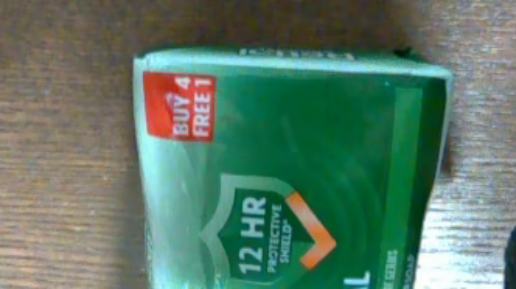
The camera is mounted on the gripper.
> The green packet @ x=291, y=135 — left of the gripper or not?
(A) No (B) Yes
A
